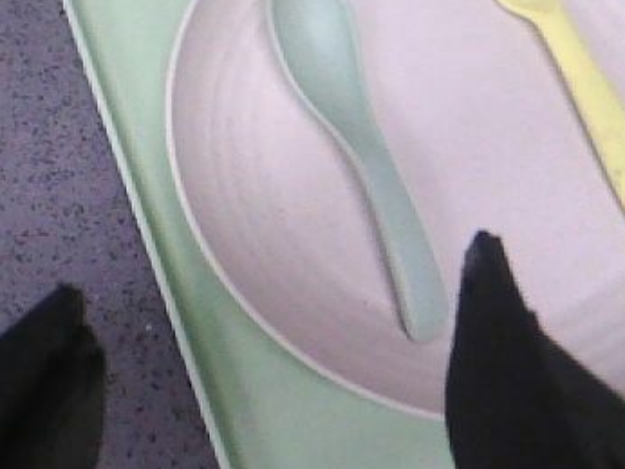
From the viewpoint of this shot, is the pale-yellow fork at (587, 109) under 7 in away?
no
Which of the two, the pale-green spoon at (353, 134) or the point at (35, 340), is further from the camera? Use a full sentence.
Measured from the camera, the farther of the pale-green spoon at (353, 134) and the point at (35, 340) is the pale-green spoon at (353, 134).
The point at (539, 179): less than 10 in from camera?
no
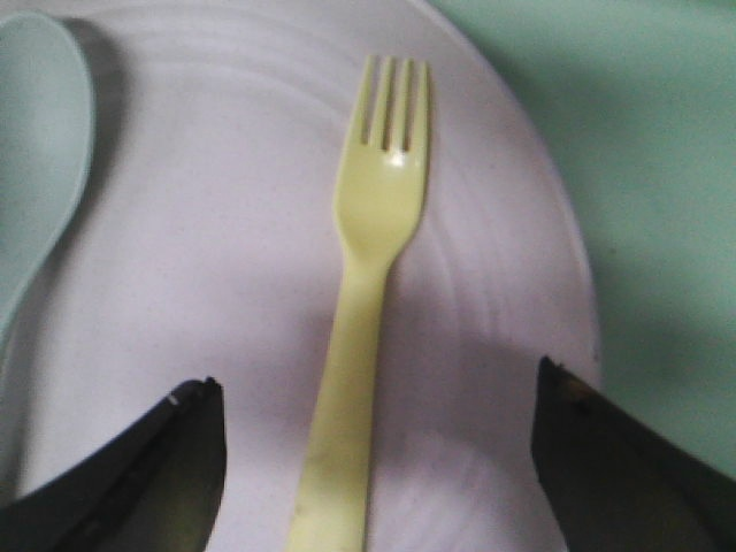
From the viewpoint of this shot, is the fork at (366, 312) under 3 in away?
no
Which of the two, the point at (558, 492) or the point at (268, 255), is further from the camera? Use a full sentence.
Measured from the camera, the farther of the point at (558, 492) and the point at (268, 255) is the point at (268, 255).
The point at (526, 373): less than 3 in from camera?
no
